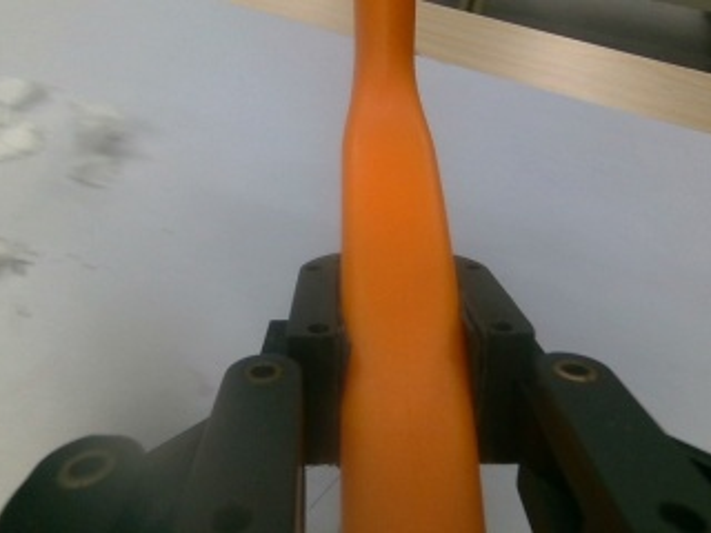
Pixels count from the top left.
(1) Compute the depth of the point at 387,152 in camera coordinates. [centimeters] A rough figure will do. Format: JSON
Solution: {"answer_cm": 9}
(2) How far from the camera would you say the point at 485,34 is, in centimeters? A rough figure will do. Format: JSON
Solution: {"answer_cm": 35}
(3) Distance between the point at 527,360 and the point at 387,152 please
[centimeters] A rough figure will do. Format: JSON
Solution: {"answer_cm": 4}
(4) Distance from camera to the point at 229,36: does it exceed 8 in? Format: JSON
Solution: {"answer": true}
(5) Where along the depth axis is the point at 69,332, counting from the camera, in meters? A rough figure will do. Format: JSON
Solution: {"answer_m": 0.19}
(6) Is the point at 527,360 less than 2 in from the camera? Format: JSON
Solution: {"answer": false}
